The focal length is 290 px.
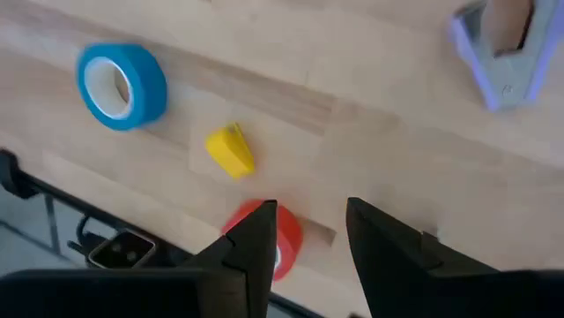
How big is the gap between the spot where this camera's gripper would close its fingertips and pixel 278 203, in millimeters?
116

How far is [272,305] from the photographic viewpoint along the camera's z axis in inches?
10.73

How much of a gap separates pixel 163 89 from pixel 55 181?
0.21 metres

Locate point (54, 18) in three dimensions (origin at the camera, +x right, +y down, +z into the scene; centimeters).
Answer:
(-18.5, -11.5, 22.7)

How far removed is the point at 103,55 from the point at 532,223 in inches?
11.56

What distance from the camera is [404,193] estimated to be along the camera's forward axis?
186mm

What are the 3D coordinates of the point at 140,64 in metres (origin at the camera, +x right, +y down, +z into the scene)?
(-0.100, -0.067, 0.197)

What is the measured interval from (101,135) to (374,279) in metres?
0.27

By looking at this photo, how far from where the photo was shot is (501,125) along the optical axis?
15.2 centimetres

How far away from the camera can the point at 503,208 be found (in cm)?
16.8

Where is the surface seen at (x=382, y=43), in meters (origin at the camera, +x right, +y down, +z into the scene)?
(0.055, -0.065, 0.157)

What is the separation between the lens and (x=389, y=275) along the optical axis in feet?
0.23

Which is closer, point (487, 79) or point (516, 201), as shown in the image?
point (487, 79)

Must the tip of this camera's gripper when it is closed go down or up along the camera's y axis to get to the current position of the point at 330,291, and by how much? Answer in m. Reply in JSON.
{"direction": "down", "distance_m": 0.092}

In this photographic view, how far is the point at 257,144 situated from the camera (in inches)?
8.23

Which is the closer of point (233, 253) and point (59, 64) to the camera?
point (233, 253)

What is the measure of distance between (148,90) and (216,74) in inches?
1.94

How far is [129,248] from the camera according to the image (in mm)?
266

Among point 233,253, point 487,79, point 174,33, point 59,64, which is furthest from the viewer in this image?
point 59,64

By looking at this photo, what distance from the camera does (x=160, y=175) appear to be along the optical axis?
0.26m

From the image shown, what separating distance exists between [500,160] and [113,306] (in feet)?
0.62

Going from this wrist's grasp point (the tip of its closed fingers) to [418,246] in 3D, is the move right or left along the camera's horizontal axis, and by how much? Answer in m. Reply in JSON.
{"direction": "right", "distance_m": 0.021}

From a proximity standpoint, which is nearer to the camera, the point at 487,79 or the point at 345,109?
the point at 487,79

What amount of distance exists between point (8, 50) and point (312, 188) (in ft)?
1.00

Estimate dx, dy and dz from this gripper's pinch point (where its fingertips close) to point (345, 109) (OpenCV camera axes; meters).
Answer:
(0.028, -0.050, 0.069)

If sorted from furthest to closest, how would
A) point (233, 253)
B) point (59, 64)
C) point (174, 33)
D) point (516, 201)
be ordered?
point (59, 64), point (174, 33), point (516, 201), point (233, 253)

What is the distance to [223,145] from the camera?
193mm
